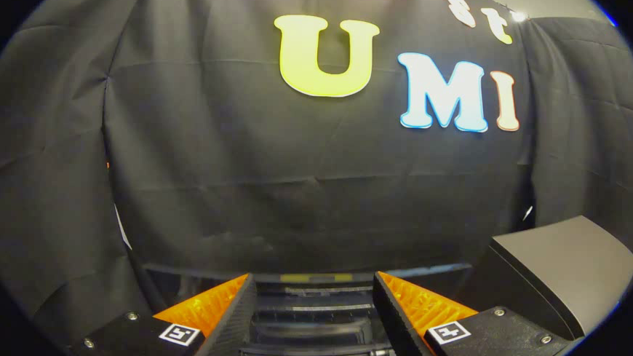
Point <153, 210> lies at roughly 0.532 m from the camera.
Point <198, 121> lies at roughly 0.551 m from the camera.
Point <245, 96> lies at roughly 0.583 m from the camera.
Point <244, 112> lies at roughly 0.594 m from the camera.
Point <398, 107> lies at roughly 0.677 m from the camera.
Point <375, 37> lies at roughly 0.608 m from the camera.
